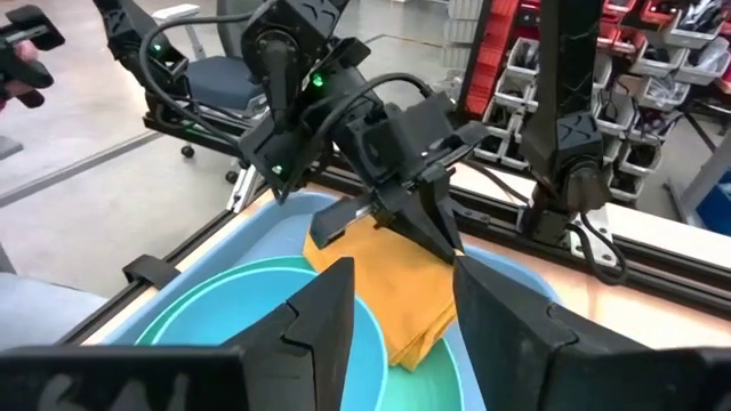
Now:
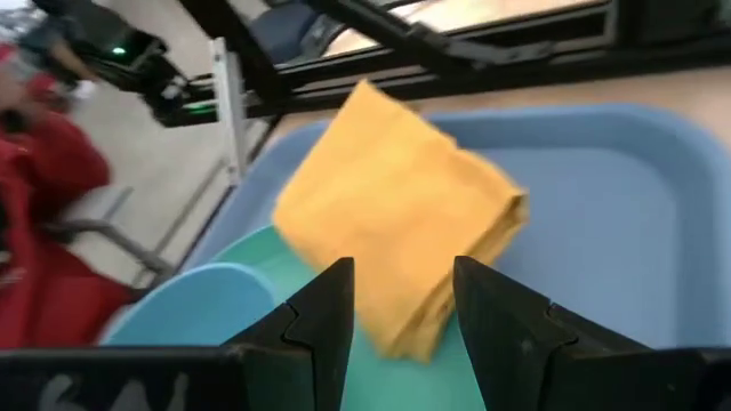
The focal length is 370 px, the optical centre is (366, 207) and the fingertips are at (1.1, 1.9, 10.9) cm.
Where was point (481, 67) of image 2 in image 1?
[449, 211]
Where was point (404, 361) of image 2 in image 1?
[397, 368]
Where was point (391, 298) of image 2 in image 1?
[399, 318]
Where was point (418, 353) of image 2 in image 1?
[412, 363]
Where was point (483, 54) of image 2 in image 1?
[452, 203]
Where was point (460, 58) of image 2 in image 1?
[439, 200]
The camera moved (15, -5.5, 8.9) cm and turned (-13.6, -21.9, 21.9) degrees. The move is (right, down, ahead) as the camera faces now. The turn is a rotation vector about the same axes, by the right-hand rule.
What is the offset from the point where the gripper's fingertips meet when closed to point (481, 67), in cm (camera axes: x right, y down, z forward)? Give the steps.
In image 1: (449, 211)
Lens distortion: small
Without the rotation = (449, 211) rotated by (13.6, 21.9, -21.9) degrees = (600, 45)
Shift in x = 600 - 481 = 119 px
Pixels from centre = 600 - 366 = 234 px
Depth = (focal length * move right - pixels from centre * move ahead) / shift = (370 * 15 - 234 * 8.9) / 119 = (5550 - 2082.6) / 119 = 3467.4 / 119 = 29.1 cm
Right of the camera = (x - centre x) * depth / focal length = (481 - 366) * 29.1 / 370 = 9.0 cm
Down from the camera = (y - centre y) * depth / focal length = (67 - 207) * 29.1 / 370 = -11.0 cm
Offset = (right, down, depth) - fingertips = (9.0, -11.0, 29.1) - (1.1, 1.9, 10.9) = (7.9, -12.9, 18.2) cm
Between the fingers? no
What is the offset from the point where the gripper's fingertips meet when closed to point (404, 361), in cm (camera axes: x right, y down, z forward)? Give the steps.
In image 1: (397, 368)
Lens distortion: small
Without the rotation = (397, 368) rotated by (13.6, 21.9, -21.9) degrees = (589, 235)
Shift in x = 589 - 404 = 185 px
Pixels from centre = 589 - 366 = 223 px
Depth = (focal length * move right - pixels from centre * move ahead) / shift = (370 * 15 - 223 * 8.9) / 185 = (5550 - 1984.7) / 185 = 3565.3 / 185 = 19.3 cm
Right of the camera = (x - centre x) * depth / focal length = (404 - 366) * 19.3 / 370 = 2.0 cm
Down from the camera = (y - centre y) * depth / focal length = (361 - 207) * 19.3 / 370 = 8.0 cm
Offset = (right, down, depth) - fingertips = (2.0, 8.0, 19.3) - (1.1, 1.9, 10.9) = (0.9, 6.1, 8.4) cm
Between the fingers? no
